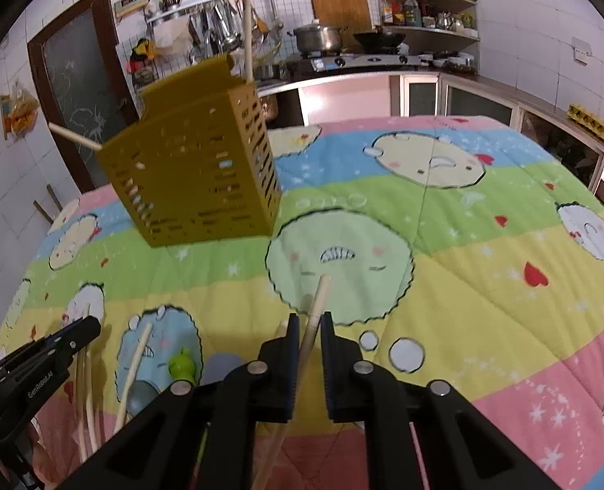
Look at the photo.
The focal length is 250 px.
Query: Estimate the true distance between the spot at column 246, row 434 and the spot at column 185, row 73. In centimeters, please.
Result: 27.6 cm
Query: Checking: how far is the spot at column 262, row 247 from my camera right now (centimeters)?
Result: 21.3 cm
Query: Hey, which is nearer the camera, the spot at column 105, row 201 or the spot at column 389, row 254?
Result: the spot at column 389, row 254
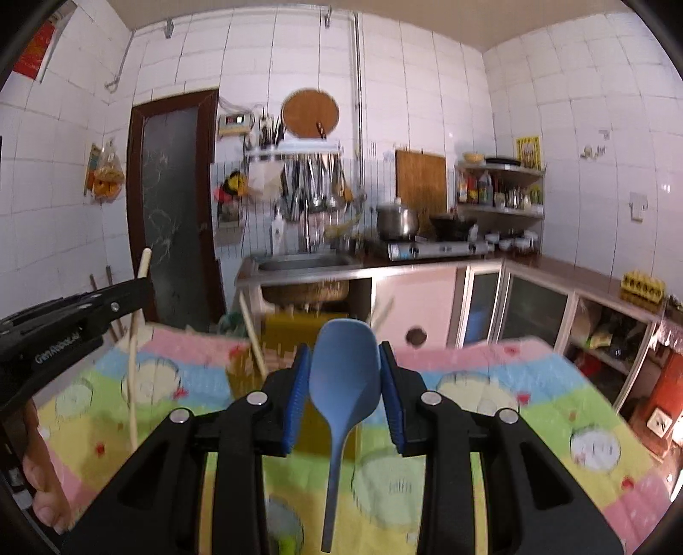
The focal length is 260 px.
Query: Estimate the true distance between the spot at column 473, row 188 and the spot at column 485, row 127. In centimeters, please.
Result: 70.1 cm
Query: Checking: how far is the spot at column 283, row 167 from my camera right now (centimeters)?
Result: 138.9 cm
Query: Hey, which is nearer the camera, the spot at column 155, row 161 or the spot at column 485, row 127?
Result: the spot at column 155, row 161
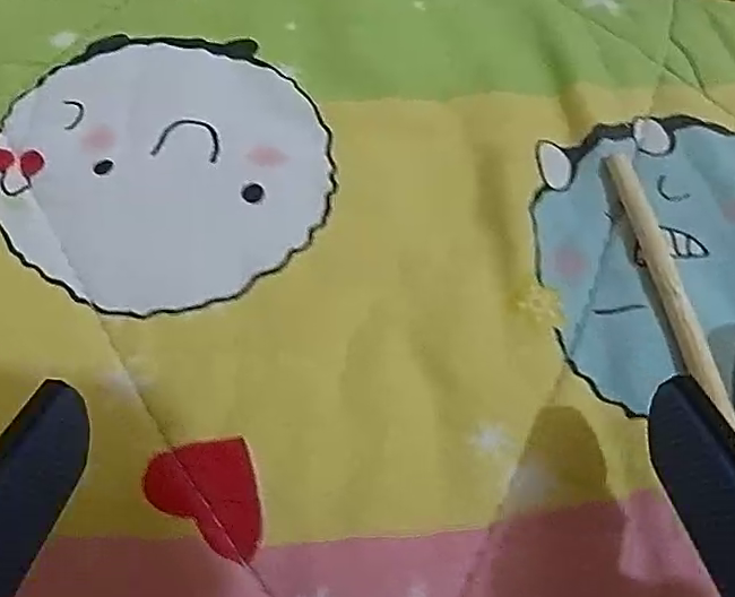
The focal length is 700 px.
Query: Estimate the true distance between the spot at column 66, row 236 and the spot at column 156, row 208. In centimeters, please.
Result: 2.3 cm
Query: Checking: how far is the spot at column 627, row 123 from my camera right now (centimeters)?
Result: 18.0 cm
Query: Hey, which is nearer the camera, the spot at column 11, row 516 or the spot at column 66, row 236?
Result: the spot at column 11, row 516
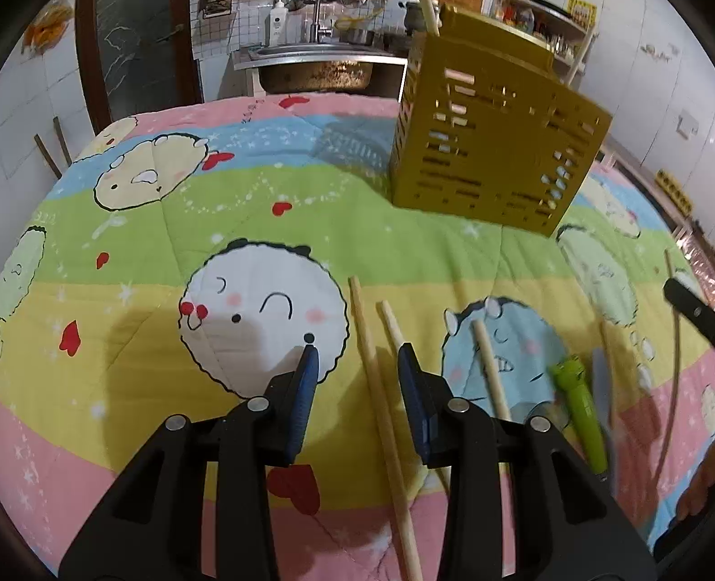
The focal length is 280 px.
Query: Estimate the true distance between the spot at column 476, row 208 and the spot at column 577, row 257. In centimeters, please.
Result: 11.1 cm
Query: Checking: how far is the spot at column 476, row 208 from my camera right now (centimeters)?
Result: 19.4 cm
Query: Hey, which is nearer the camera, the spot at column 577, row 257 or the spot at column 170, row 489?
Result: the spot at column 170, row 489
